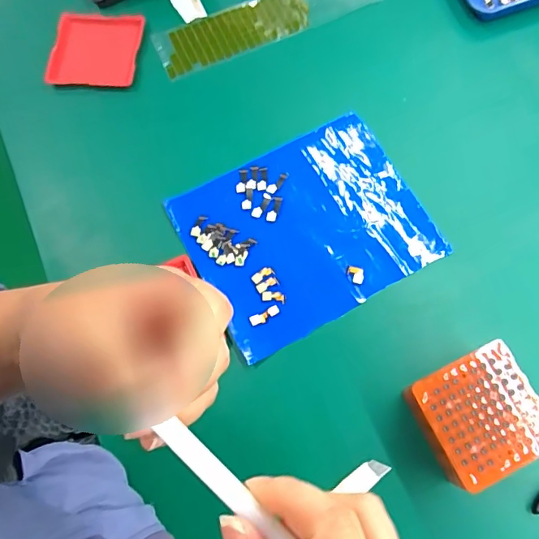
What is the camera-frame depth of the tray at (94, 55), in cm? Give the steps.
Edge pixels: (50, 51), (139, 50)
Physical size across the view ~ 10.5 cm
Apparent size = sqrt((139 - 50)**2 + (51 - 50)**2) = 89 px
Focal length ~ 490 px
Depth = focal length * physical size / apparent size = 490 * 10.5 / 89 = 57.8 cm
